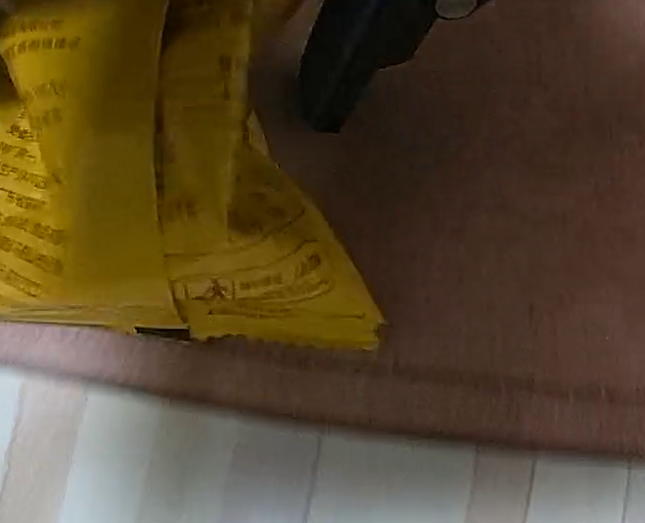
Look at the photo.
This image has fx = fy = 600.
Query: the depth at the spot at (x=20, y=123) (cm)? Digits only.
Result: 8.7
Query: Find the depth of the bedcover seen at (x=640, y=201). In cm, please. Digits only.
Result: 13.1
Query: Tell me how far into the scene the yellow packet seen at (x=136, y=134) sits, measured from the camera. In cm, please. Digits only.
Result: 8.5
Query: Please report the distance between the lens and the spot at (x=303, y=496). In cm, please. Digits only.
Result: 10.7
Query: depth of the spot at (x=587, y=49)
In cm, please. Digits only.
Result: 13.6
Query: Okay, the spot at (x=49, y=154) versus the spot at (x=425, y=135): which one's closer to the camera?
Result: spot at (x=49, y=154)
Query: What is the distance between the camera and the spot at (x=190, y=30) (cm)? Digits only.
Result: 8.7
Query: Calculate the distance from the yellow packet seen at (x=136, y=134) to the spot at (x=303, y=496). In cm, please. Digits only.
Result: 7.0
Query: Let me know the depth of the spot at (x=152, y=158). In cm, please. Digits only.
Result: 8.5
